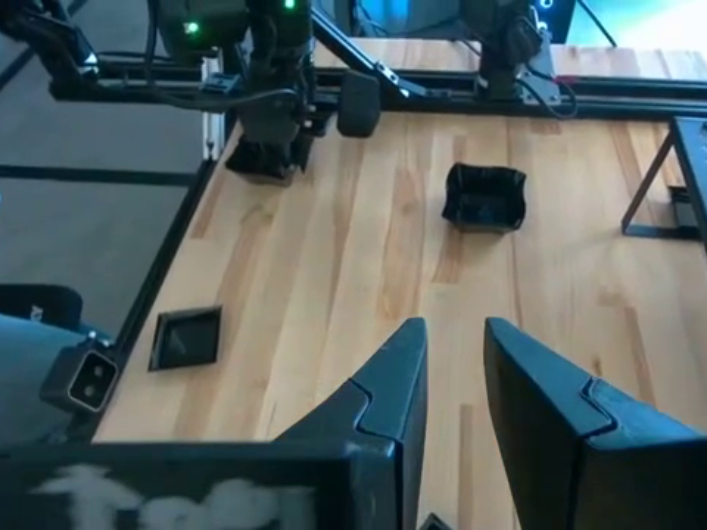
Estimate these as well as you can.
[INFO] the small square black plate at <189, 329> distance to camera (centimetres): 46.9
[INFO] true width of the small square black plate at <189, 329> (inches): 2.4
